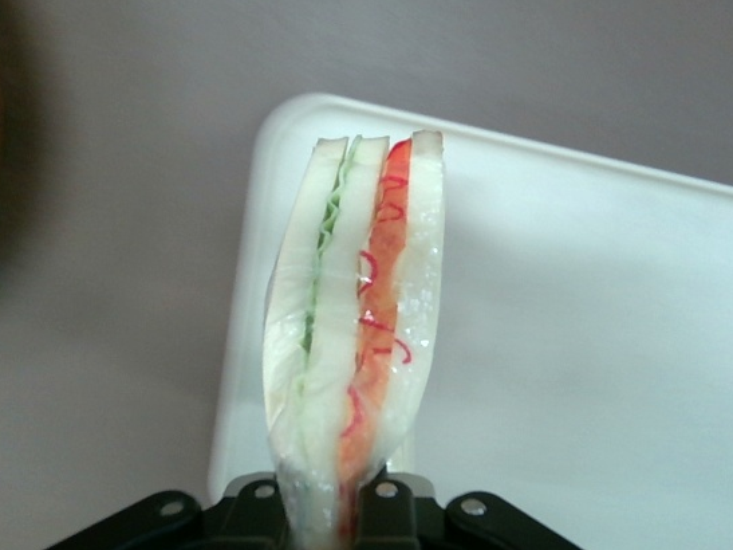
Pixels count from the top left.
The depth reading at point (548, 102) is two hundred fifty-six millimetres.
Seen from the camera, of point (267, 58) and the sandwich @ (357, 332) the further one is point (267, 58).
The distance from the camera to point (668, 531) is three hundred seven millimetres.
